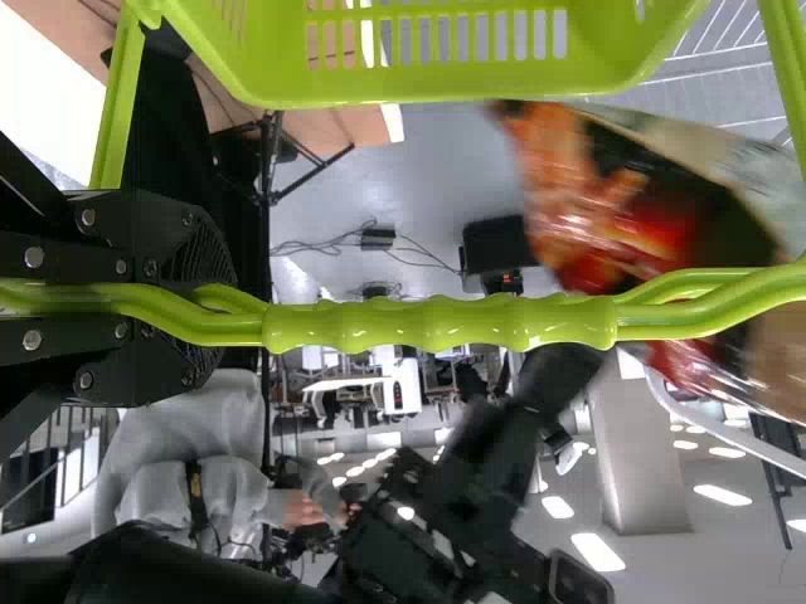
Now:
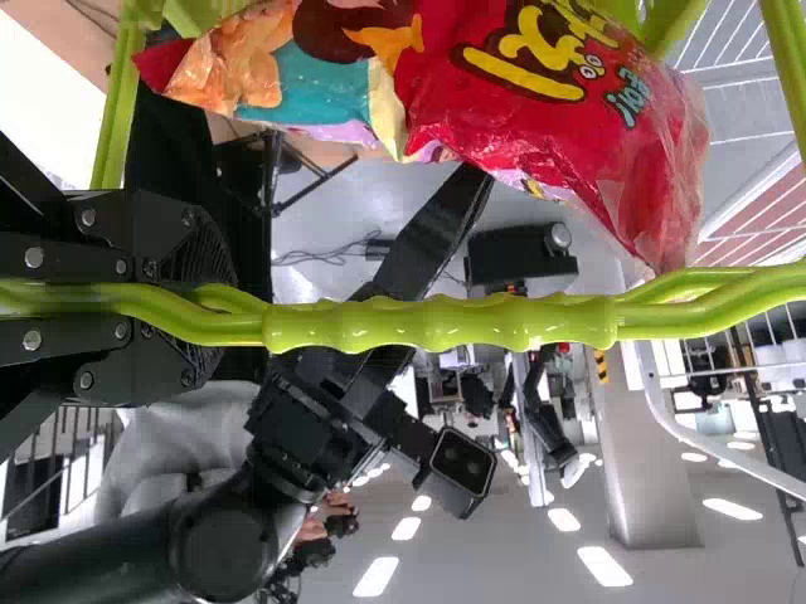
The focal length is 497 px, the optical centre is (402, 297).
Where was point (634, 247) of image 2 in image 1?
moved
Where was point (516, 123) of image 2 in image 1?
moved
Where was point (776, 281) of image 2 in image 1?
moved
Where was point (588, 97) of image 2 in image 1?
moved
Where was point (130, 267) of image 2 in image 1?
on the gripper
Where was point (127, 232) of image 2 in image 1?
on the gripper
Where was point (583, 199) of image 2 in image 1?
moved
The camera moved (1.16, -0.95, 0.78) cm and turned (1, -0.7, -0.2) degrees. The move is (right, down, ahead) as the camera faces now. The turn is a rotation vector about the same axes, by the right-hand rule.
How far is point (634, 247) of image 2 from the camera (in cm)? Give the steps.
Same point in image 1: it moved, so can't triangulate
Depth ≈ 18.2 cm
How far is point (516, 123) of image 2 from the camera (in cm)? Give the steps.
Same point in image 1: it moved, so can't triangulate
Depth ≈ 18.4 cm
